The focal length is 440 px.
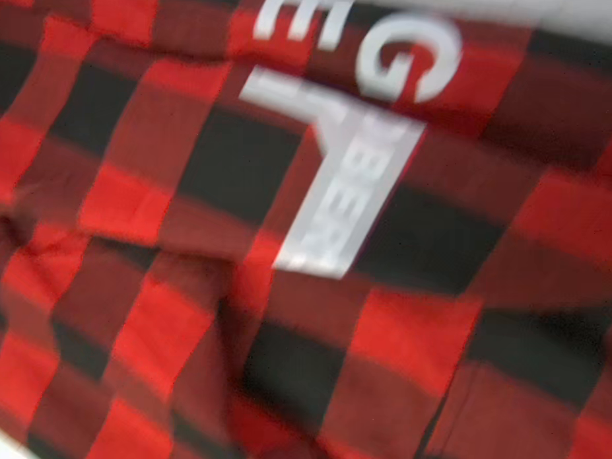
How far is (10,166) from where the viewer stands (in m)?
0.189

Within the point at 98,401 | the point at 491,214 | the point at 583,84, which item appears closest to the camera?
the point at 491,214

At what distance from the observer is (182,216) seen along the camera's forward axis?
0.173m

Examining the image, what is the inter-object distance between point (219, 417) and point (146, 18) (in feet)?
0.563

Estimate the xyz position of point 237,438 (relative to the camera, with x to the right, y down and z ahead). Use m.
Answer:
(-0.028, 0.081, 0.175)

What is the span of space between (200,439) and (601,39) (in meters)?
0.207

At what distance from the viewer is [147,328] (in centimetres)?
18.4

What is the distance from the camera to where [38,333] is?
0.205 m

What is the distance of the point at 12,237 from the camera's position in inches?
8.22

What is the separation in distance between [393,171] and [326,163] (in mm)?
22

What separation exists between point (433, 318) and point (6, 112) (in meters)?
0.216

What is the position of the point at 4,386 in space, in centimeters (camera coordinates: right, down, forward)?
(-16.9, 8.3, 21.4)

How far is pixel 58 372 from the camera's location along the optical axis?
0.213 meters

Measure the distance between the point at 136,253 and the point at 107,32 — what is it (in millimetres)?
104

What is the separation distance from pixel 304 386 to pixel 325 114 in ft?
0.357

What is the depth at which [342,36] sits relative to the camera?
0.193 metres

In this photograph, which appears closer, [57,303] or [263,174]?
[263,174]

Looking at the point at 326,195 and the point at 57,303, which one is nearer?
the point at 326,195

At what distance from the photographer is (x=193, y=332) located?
18.0 centimetres

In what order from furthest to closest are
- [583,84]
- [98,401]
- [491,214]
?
[98,401] > [583,84] > [491,214]

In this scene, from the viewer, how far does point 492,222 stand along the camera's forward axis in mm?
163

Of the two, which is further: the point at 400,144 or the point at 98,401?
the point at 98,401

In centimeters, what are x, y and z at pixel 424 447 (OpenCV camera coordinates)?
(4.7, 8.5, 19.5)
